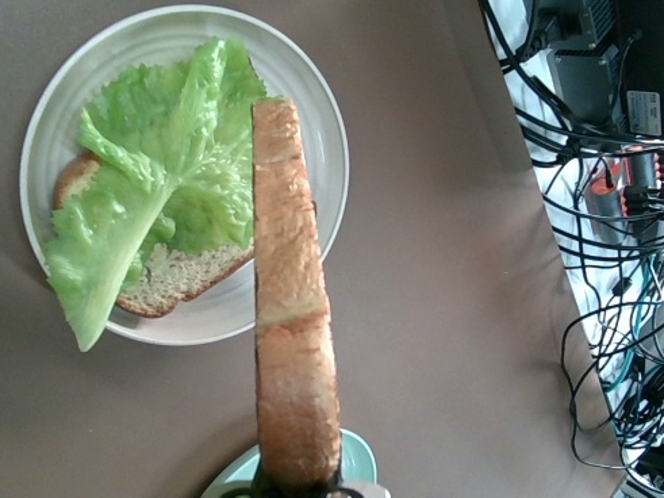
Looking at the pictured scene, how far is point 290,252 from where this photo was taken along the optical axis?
136 mm

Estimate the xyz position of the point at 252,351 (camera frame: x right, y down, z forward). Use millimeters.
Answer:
(-62, 79, 404)

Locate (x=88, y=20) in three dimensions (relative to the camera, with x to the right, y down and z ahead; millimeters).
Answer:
(-125, -117, 270)

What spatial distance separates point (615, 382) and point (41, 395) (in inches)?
33.80

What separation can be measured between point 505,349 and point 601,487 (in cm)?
62.1

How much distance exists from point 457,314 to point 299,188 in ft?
1.381

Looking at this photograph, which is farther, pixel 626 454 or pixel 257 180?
pixel 626 454

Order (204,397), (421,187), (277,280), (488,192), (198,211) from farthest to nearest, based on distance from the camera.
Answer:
(488,192)
(421,187)
(204,397)
(198,211)
(277,280)

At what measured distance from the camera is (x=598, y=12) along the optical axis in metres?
0.442

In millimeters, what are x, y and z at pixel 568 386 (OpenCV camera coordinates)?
(350, 203, 764)

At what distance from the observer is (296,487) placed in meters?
0.118

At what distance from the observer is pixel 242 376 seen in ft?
1.301

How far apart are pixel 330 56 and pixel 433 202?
166 mm

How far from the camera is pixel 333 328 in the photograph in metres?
0.440

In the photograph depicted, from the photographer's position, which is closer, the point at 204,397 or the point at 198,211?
the point at 198,211

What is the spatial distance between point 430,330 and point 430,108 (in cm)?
21.7

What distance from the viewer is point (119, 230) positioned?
25.5cm

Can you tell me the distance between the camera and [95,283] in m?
0.246

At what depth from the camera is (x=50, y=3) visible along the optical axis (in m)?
0.259

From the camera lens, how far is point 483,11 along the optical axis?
431mm

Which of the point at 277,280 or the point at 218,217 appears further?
the point at 218,217

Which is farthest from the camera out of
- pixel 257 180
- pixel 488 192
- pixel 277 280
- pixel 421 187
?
pixel 488 192

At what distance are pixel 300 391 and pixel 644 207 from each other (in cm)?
65.7
